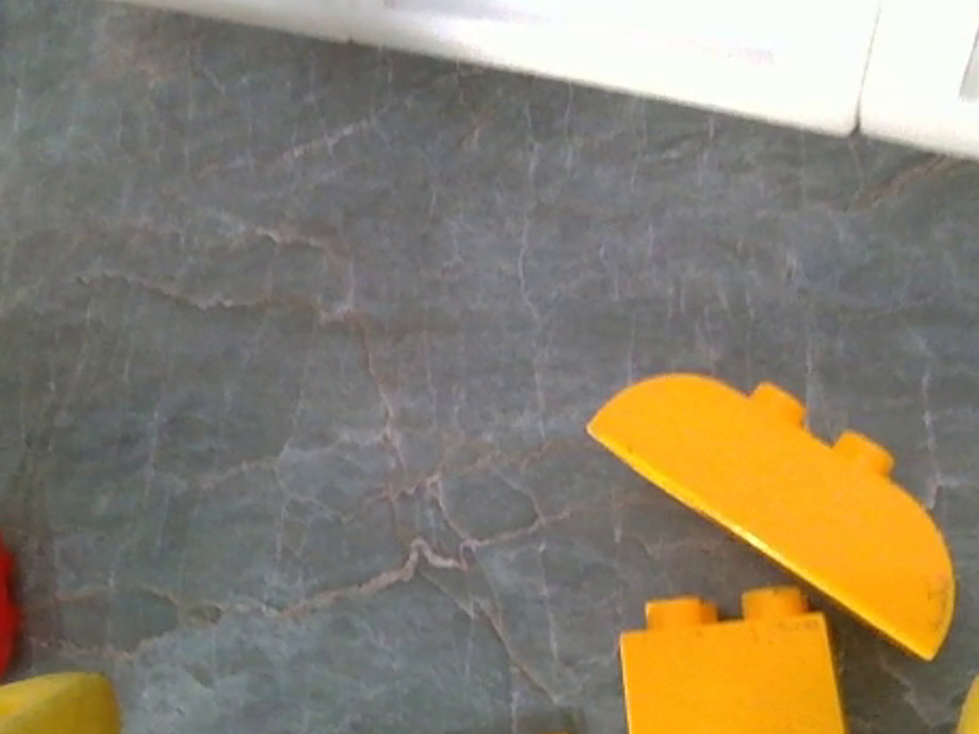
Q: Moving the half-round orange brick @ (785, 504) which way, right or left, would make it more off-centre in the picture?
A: right
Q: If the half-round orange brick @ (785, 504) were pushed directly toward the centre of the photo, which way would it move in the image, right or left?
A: left
